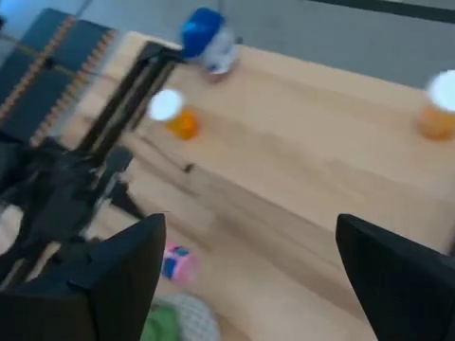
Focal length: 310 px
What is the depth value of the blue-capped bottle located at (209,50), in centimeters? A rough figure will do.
40 centimeters
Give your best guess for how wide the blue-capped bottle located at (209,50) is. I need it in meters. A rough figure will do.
0.06 meters
